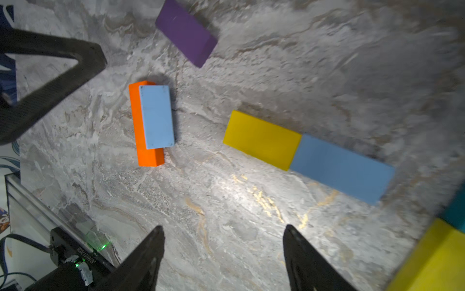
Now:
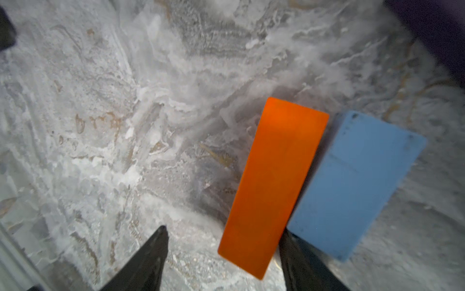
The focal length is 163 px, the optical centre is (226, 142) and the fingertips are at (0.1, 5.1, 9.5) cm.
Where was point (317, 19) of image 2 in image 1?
[147, 41]
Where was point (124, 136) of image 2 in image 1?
[88, 117]
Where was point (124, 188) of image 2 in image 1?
[92, 146]
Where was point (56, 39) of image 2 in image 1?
[50, 72]
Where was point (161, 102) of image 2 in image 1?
[100, 94]
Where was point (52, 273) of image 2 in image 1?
[66, 215]
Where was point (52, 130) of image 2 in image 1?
[54, 125]
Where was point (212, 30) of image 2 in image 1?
[114, 54]
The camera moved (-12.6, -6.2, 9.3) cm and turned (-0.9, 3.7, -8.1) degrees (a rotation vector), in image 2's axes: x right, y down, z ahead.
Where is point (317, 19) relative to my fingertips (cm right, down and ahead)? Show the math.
In image 1: (147, 41)
Lens distortion: small
Corrected for the turn = (147, 41) rotated by (0.9, -3.7, 8.1) degrees = (149, 23)
Parallax in x = 149 - 317 = -168 px
Pixels from centre = 149 - 226 = -77 px
Depth = (focal length × move right - pixels from centre × move ahead) / parallax = (163 × (-12.6) - (-77) × 9.3) / (-168) = (-2053.8 - (-716.1)) / (-168) = -1337.7 / (-168) = 8.0 cm
Right of the camera ≈ 4.5 cm
Down from the camera ≈ -5.7 cm
From the fingertips = (right, down, depth) - fingertips = (4.5, -5.7, 8.0) - (0.1, 5.1, 9.5) = (4.4, -10.8, -1.5) cm
Would closing now pinch that exact spot? no
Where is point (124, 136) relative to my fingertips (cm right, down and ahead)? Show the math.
In image 1: (88, 117)
Lens distortion: small
Corrected for the turn = (88, 117) rotated by (0.9, -3.7, 8.1) degrees = (74, 92)
Parallax in x = 74 - 124 = -50 px
Pixels from centre = 74 - 226 = -152 px
Depth = (focal length × move right - pixels from centre × move ahead) / parallax = (163 × (-12.6) - (-152) × 9.3) / (-50) = (-2053.8 - (-1413.6)) / (-50) = -640.2 / (-50) = 12.8 cm
Right of the camera = (x - centre x) × depth / focal length = (124 - 226) × 12.8 / 163 = -8.0 cm
Down from the camera = (y - centre y) × depth / focal length = (136 - 142) × 12.8 / 163 = -0.5 cm
From the fingertips = (right, down, depth) - fingertips = (-8.0, -0.5, 12.8) - (0.1, 5.1, 9.5) = (-8.1, -5.6, 3.3) cm
Would closing now pinch that exact spot? no
